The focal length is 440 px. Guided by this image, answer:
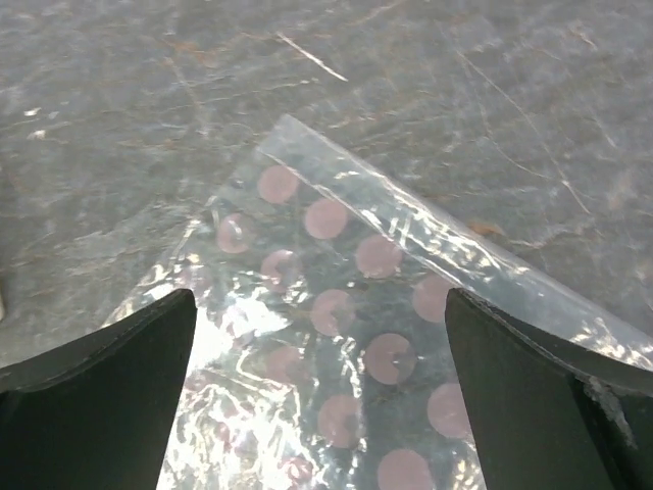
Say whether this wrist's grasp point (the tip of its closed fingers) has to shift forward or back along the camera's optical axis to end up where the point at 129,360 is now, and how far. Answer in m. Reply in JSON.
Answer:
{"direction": "back", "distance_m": 0.051}

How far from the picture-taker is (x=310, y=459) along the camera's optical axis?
228mm

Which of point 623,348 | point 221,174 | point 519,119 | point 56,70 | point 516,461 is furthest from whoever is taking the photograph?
point 56,70

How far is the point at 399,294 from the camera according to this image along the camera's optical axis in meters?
0.243

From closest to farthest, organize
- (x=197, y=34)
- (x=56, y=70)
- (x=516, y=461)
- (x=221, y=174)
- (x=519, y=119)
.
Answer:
1. (x=516, y=461)
2. (x=519, y=119)
3. (x=221, y=174)
4. (x=197, y=34)
5. (x=56, y=70)

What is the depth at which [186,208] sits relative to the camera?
0.951 feet

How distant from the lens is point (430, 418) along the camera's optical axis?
0.222m

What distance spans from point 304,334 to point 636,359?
16.5 cm

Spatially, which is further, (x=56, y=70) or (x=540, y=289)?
(x=56, y=70)

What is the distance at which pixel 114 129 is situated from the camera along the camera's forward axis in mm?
324

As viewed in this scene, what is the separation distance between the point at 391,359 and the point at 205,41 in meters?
0.266

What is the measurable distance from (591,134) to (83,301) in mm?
326

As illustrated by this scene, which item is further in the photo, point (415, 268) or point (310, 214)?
point (310, 214)

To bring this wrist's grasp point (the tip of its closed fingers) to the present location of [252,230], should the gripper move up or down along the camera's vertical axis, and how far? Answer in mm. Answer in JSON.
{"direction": "up", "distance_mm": 26}

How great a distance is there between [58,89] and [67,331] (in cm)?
19.8

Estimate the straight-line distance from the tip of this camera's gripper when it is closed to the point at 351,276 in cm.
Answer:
10.4

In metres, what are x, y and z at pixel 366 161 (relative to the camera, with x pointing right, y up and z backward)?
(0.025, 0.051, -0.272)

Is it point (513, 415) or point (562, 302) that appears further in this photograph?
point (562, 302)

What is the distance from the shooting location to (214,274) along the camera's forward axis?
27.1 cm

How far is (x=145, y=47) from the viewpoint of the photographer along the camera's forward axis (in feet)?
1.124

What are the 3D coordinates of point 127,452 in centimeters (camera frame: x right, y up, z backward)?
(-4.5, -4.6, -9.7)

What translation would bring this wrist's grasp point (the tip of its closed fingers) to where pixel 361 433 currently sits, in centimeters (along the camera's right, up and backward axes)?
(2.0, -8.0, -7.7)

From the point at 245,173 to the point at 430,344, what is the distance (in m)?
0.157

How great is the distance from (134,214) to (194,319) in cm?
18.0

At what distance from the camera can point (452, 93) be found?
0.896ft

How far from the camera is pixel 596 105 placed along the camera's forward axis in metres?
0.251

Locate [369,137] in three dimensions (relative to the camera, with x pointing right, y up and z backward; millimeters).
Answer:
(27, 67, -276)
